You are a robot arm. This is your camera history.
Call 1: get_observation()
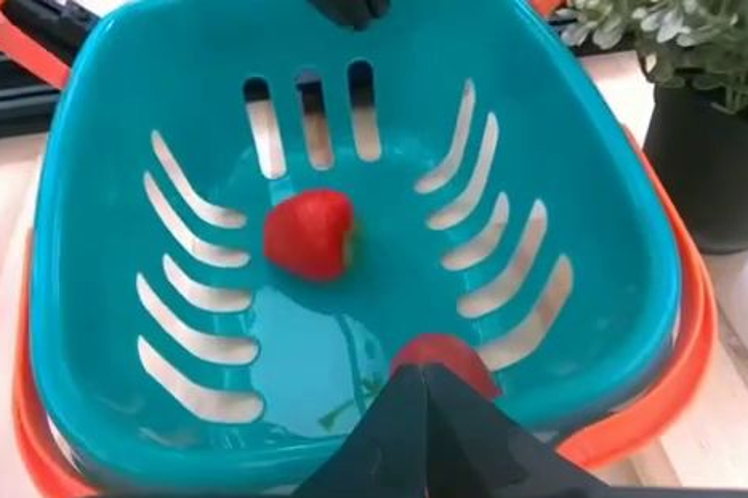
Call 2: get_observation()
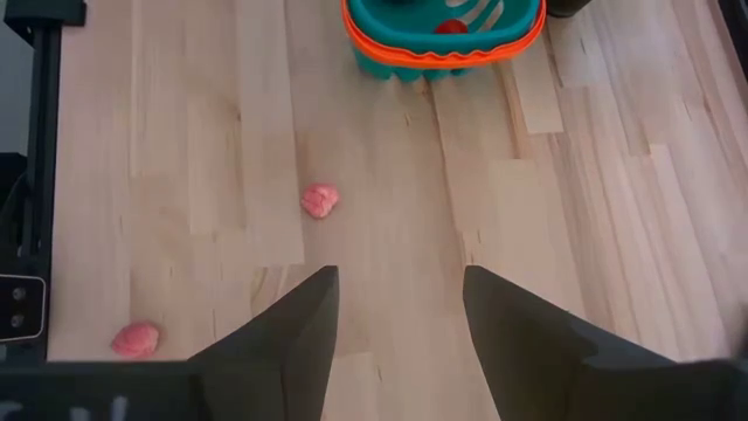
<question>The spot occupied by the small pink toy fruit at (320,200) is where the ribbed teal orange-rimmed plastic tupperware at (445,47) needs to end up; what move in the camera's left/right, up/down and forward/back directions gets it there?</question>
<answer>10.0 cm to the left, then 11.8 cm down, then 3.1 cm forward</answer>
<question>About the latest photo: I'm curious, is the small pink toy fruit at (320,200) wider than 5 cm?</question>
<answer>No</answer>
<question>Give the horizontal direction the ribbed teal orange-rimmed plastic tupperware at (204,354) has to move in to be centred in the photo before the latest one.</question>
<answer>Right</answer>
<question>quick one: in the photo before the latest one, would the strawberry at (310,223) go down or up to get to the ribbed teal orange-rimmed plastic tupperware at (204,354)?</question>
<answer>Down</answer>
